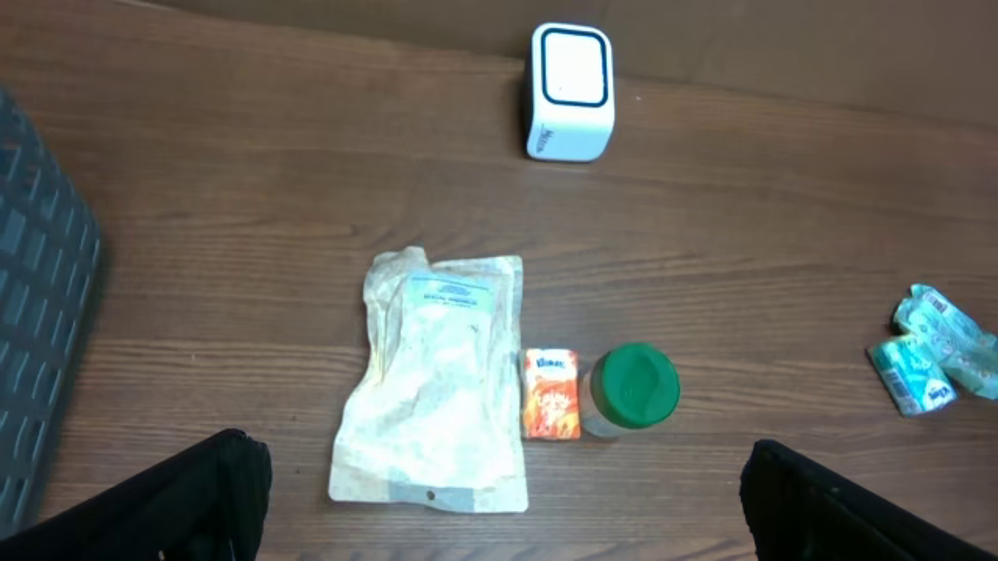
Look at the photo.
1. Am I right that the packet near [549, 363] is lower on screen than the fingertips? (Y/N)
N.
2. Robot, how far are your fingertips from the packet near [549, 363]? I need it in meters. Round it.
0.35
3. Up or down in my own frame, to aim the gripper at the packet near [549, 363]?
down
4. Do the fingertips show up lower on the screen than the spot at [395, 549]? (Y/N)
N.
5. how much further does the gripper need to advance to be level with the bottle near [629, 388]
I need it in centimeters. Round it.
25
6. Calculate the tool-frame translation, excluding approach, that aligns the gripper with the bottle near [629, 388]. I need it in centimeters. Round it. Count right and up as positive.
[10, -17]
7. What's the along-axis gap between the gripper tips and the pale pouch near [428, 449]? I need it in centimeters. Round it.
23
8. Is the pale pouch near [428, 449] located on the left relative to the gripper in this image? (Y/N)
Y.
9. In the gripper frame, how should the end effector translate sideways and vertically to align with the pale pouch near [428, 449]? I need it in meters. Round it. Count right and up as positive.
[-0.06, -0.23]
